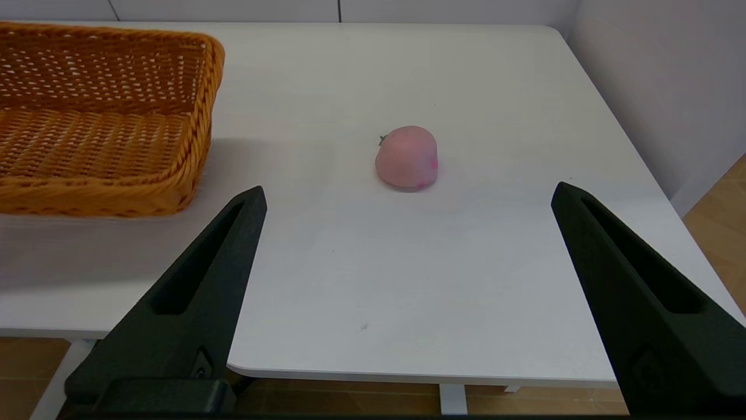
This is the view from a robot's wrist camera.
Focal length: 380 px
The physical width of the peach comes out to 59 millimetres.
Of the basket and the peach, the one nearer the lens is the peach.
